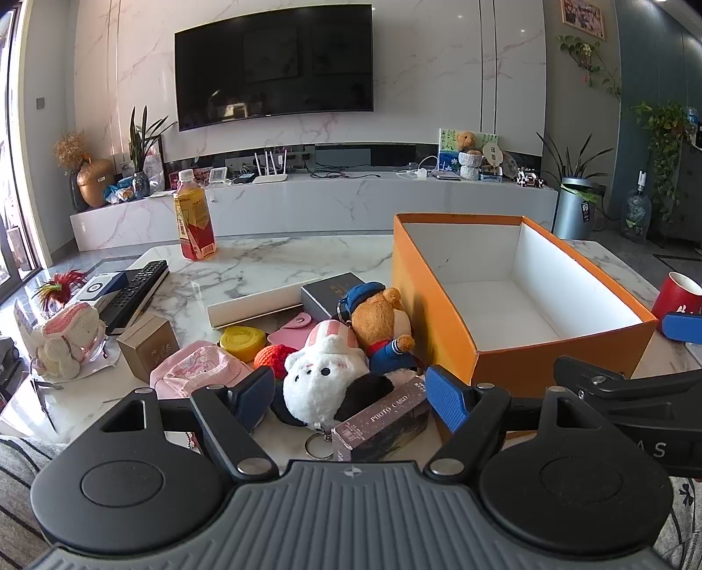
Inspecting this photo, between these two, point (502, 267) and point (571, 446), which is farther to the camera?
point (502, 267)

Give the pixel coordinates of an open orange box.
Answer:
(432, 307)

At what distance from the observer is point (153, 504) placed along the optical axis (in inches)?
1.75

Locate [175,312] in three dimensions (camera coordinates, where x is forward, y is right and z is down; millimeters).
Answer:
(437, -264, 9)

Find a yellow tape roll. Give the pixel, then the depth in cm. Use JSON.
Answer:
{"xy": [242, 342], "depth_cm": 35.2}

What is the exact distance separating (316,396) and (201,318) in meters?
0.256

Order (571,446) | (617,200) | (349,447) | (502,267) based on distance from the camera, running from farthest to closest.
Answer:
(617,200), (502,267), (349,447), (571,446)

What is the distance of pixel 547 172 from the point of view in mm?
2092

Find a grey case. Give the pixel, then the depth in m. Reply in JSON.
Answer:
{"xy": [331, 294], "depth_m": 0.383}

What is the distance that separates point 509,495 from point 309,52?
2146 mm

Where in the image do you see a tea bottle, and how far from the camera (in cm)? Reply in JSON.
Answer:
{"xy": [193, 217], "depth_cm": 54.2}

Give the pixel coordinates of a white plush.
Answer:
[320,377]

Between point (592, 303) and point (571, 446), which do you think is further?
point (592, 303)

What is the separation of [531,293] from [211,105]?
2039mm

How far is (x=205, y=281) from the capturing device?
516 mm

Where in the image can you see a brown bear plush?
(380, 318)

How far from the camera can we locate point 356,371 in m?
0.266

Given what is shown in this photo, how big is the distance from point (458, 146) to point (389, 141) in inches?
18.46

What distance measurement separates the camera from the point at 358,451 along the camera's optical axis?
8.93 inches

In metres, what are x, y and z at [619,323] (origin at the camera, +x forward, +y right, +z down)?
(0.273, 0.282, 0.018)

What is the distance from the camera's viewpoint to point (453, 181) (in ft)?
5.975

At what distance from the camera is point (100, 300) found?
1.354ft

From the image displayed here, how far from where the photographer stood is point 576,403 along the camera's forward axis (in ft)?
0.273
